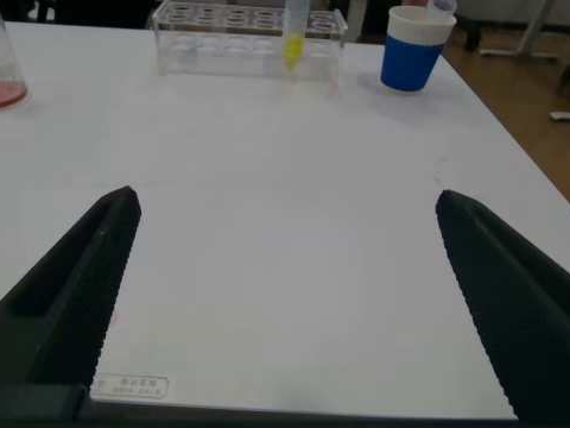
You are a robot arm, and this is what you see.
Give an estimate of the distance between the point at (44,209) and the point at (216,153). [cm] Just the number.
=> 16.2
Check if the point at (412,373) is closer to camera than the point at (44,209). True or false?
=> True
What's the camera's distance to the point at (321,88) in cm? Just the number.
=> 51.4
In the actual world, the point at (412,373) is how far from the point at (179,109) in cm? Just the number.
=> 35.9
